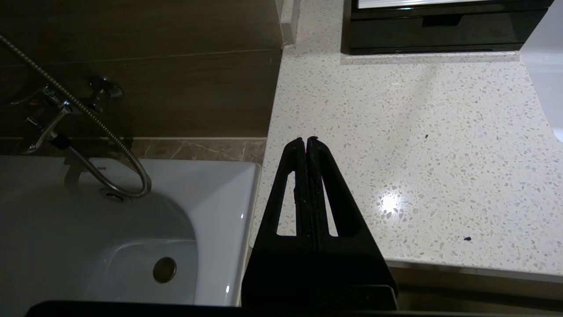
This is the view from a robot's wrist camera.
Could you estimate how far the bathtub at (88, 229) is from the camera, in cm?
~85 centimeters
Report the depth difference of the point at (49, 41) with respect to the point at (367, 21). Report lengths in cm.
~14 centimeters
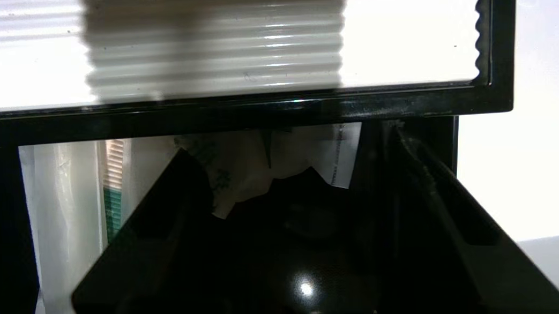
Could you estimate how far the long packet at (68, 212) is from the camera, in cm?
~14 centimeters
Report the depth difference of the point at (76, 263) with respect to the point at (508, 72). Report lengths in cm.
~5 centimeters
